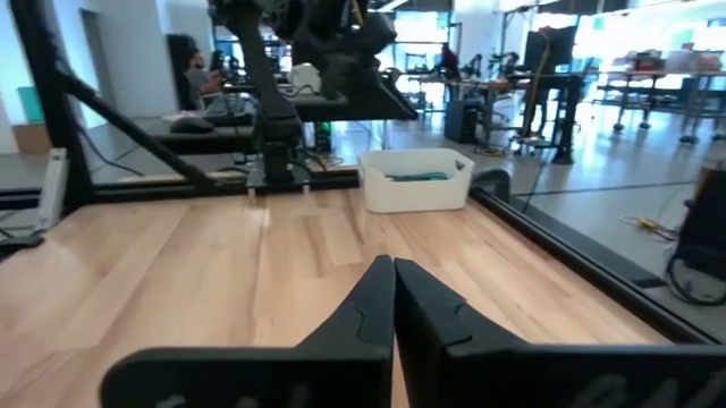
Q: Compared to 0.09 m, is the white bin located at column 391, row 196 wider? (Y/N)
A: Y
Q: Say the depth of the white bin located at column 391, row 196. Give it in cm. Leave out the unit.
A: 62.4
